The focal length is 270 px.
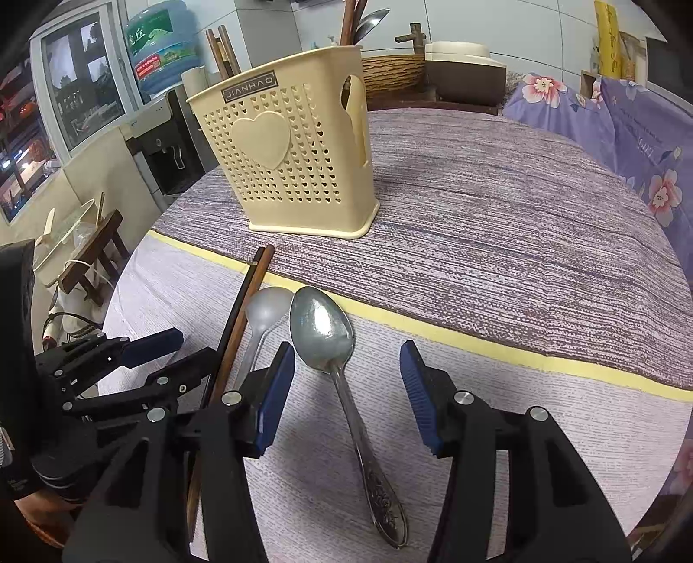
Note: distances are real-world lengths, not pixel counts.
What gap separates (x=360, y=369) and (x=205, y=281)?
169 mm

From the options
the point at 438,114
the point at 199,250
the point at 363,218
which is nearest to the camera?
the point at 363,218

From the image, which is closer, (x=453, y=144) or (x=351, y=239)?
(x=351, y=239)

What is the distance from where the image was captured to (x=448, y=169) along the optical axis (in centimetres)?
28.6

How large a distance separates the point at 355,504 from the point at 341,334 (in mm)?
98

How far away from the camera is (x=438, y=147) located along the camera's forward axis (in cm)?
33.5

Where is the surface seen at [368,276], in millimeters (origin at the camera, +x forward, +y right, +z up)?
(194, 16, 2)

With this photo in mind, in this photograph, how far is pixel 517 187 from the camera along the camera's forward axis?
0.240 m

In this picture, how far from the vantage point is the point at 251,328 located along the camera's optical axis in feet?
0.593

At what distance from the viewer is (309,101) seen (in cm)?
14.1

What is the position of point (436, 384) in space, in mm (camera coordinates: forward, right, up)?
(87, 32, -38)

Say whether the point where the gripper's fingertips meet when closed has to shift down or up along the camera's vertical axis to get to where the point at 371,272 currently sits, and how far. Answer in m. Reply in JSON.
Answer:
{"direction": "up", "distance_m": 0.042}

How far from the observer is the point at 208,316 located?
7.69 inches

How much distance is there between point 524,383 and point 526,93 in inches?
30.14

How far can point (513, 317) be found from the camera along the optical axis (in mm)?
147

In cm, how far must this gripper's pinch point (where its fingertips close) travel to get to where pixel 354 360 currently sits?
2.5

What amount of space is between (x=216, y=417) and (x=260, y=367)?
0.307 ft

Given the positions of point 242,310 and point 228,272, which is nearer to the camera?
point 242,310

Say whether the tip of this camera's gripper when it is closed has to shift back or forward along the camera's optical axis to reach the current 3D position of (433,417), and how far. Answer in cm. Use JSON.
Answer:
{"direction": "back", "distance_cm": 5.7}

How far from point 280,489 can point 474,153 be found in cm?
40.9

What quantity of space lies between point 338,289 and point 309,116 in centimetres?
12.2

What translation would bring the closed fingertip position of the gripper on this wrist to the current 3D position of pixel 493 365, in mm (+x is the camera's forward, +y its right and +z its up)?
(1, 83, -13)

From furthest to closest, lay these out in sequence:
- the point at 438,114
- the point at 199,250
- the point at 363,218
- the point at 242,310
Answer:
the point at 438,114 → the point at 199,250 → the point at 363,218 → the point at 242,310

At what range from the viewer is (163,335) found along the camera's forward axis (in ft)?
0.518

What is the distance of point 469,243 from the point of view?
0.199m

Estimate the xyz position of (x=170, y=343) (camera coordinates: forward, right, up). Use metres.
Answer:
(0.162, -0.132, -0.047)
